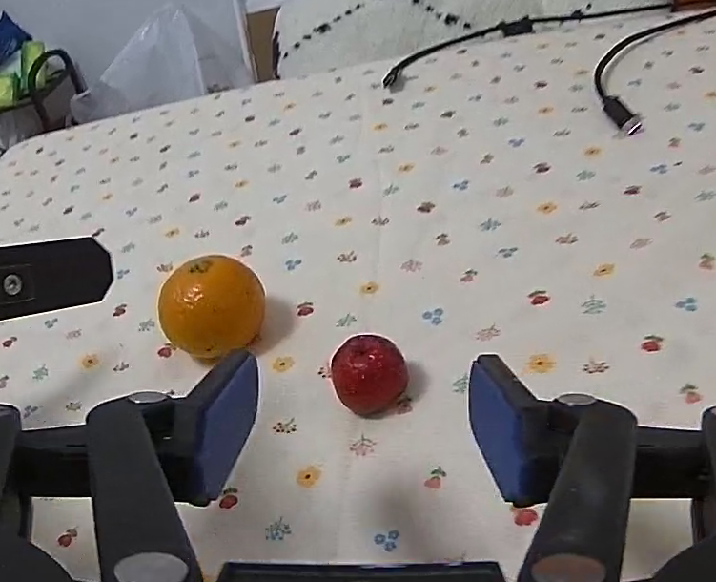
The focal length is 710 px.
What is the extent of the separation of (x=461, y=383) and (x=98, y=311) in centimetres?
17.1

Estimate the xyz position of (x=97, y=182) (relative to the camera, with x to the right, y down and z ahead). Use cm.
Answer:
(-16.0, -6.4, 41.5)

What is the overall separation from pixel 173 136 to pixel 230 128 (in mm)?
44

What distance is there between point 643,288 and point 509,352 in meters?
0.054

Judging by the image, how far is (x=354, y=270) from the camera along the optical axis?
287mm

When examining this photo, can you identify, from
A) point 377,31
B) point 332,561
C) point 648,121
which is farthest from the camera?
point 377,31

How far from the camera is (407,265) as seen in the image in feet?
0.923

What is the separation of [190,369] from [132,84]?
1.412m

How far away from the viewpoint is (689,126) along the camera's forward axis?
0.305 metres

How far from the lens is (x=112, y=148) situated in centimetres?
45.2

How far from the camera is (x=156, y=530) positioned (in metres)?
0.066

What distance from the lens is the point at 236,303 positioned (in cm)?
25.2

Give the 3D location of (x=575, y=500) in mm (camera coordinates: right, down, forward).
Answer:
(23, 23, 73)

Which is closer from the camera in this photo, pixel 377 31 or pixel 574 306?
pixel 574 306

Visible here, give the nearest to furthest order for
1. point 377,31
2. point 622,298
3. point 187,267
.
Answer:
1. point 622,298
2. point 187,267
3. point 377,31

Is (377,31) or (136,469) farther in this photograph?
(377,31)

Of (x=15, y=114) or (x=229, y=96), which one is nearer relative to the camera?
(x=229, y=96)

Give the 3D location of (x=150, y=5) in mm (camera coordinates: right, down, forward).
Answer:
(-534, -713, 1651)

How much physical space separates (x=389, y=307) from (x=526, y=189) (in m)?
0.087

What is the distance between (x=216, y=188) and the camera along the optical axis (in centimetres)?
37.0

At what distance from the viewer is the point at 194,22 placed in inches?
59.02

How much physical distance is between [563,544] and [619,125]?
29.2cm

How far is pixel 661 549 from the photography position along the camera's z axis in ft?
0.532
